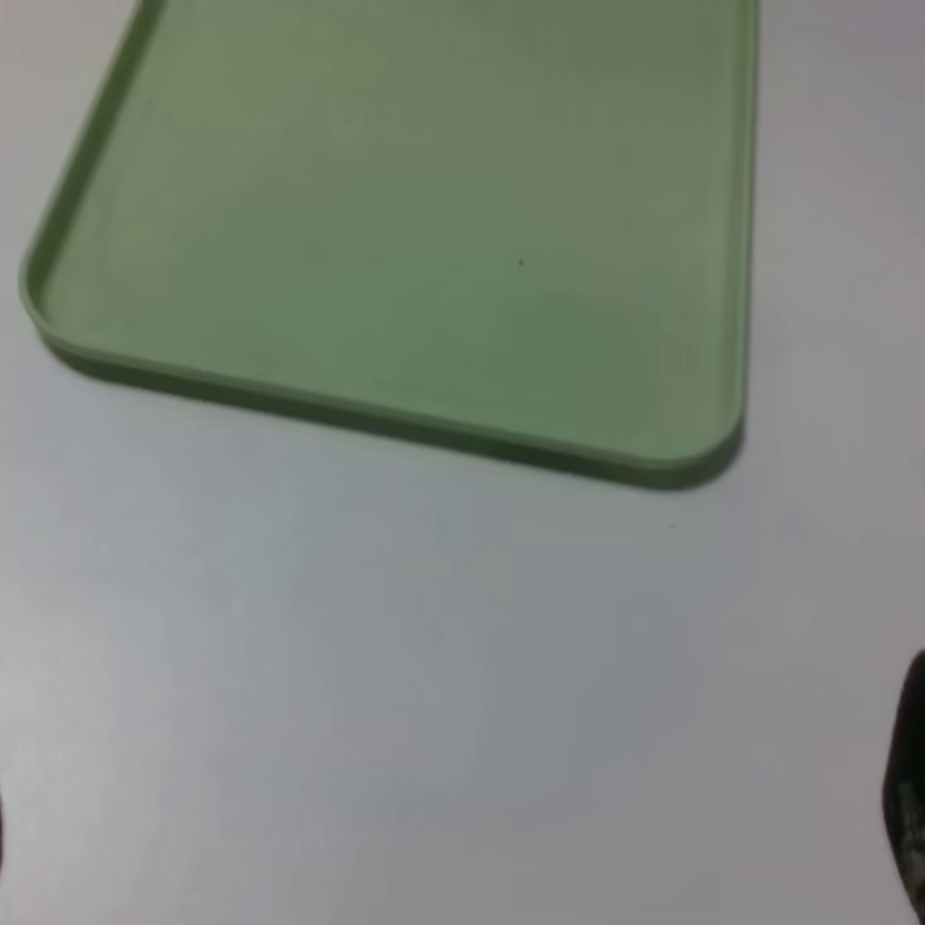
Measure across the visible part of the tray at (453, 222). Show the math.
Real size ≈ 27.3 cm
Opposite edges: (45, 221), (748, 243)
Apparent size = √((748 − 45)² + (243 − 221)²) = 703 px
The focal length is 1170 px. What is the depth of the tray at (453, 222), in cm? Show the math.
Depth = focal length × real size / apparent size = 1170 × 27.3 / 703 = 45.4 cm
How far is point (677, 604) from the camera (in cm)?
39.0
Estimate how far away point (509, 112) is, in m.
0.502
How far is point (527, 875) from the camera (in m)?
0.341
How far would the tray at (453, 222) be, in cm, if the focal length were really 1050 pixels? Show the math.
Depth = focal length × real size / apparent size = 1050 × 27.3 / 703 = 40.8 cm
